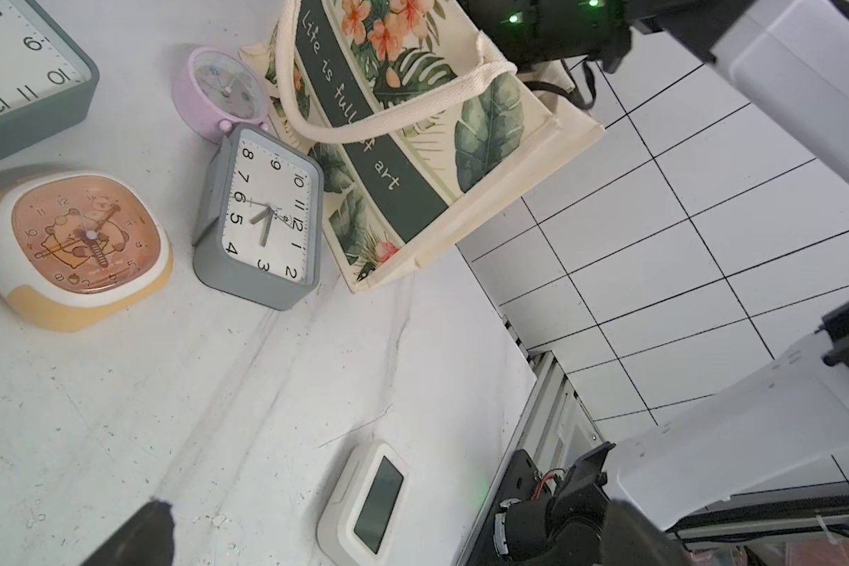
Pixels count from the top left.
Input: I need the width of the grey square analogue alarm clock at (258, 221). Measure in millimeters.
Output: 108 millimeters
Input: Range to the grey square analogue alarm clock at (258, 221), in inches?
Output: 15.6 inches
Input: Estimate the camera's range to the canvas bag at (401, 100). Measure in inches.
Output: 15.2 inches
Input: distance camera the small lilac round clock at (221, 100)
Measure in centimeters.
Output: 43.2 centimeters
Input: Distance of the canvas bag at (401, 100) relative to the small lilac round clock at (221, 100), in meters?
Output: 0.171 meters
